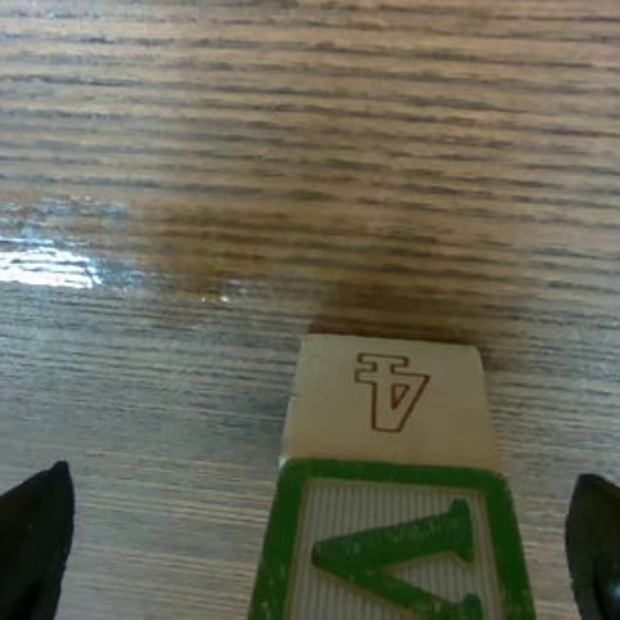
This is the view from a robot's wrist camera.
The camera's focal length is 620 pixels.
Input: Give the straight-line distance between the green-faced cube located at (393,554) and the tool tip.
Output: 27 millimetres
